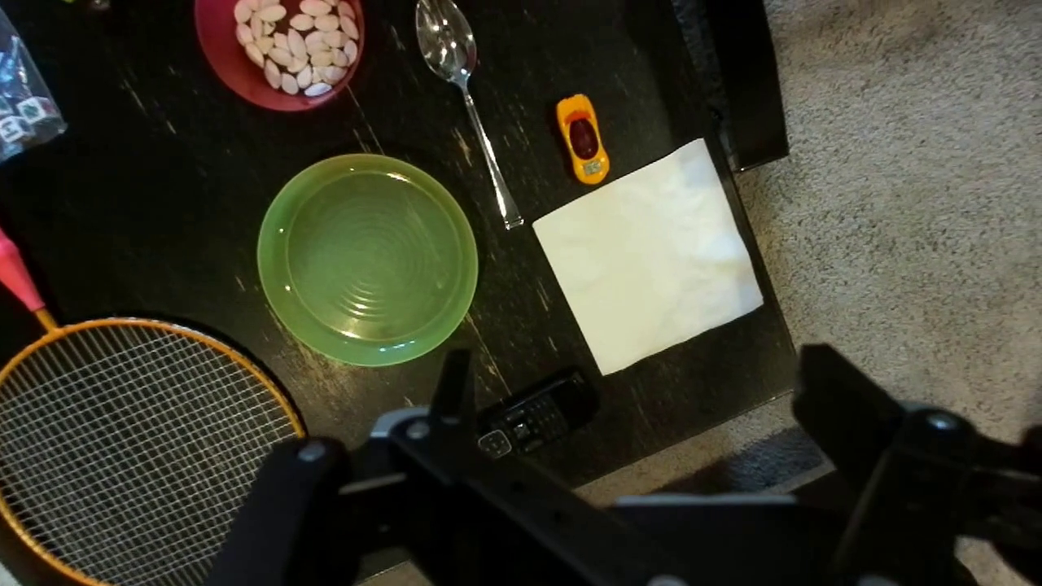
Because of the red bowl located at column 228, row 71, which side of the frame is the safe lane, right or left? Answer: right
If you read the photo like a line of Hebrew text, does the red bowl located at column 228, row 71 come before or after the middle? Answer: after
